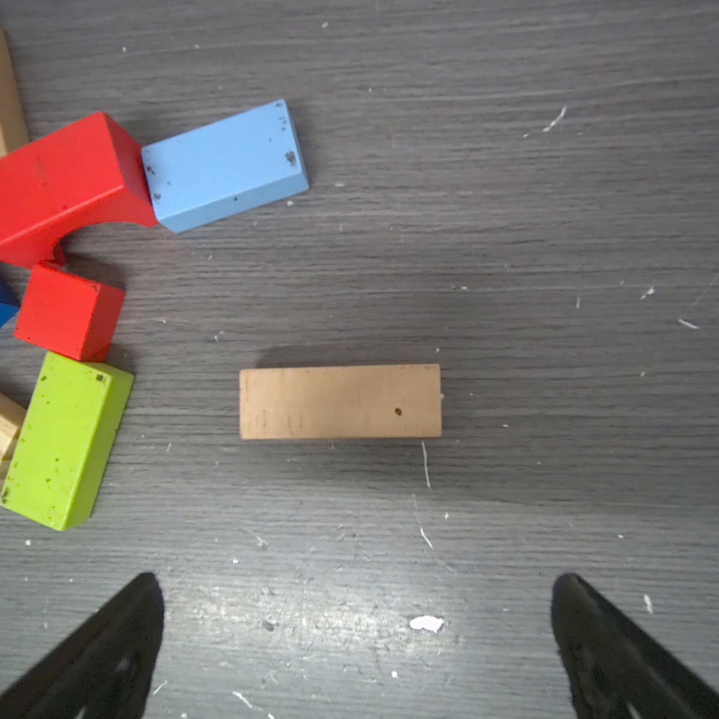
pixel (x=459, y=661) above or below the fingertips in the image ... below
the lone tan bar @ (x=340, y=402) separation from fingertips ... 0.06 meters
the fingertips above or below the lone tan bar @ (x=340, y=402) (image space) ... below
